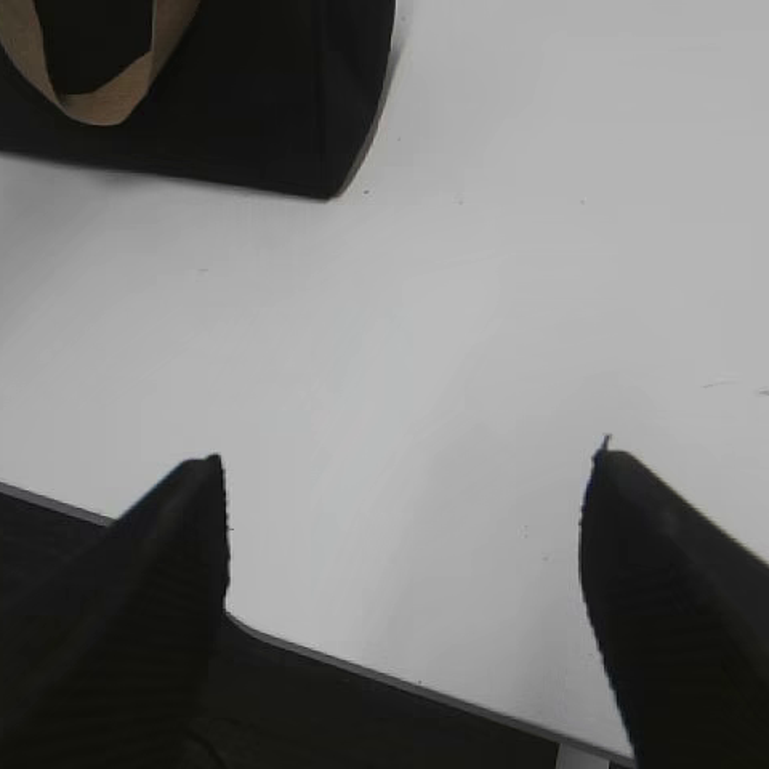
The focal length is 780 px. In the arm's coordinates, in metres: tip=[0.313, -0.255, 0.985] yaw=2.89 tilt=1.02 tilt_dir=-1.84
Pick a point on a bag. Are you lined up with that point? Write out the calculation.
Bag: at (221, 96)
Spot straight below the gripper: (384, 737)
Error right in the image: about -0.085 m
Error up in the image: about 0.292 m
Image right, in the arm's axes = (cos(yaw), sin(yaw)) = (cos(2.89), sin(2.89)) = (-0.969, 0.249)
Image up, in the arm's axes = (-sin(yaw), cos(yaw)) = (-0.249, -0.969)
Move = error right * image right + error up * image up = -0.085 * (-0.969, 0.249) + 0.292 * (-0.249, -0.969) = (0.010, -0.304) m
New position = tip + move = (0.313, -0.255) + (0.010, -0.304) = (0.323, -0.559) m
Length of the move = sqrt(0.010^2 + (-0.304)^2) = 0.304 m
Lined up (within 0.02 m)? 0.304 >= 0.02, so no
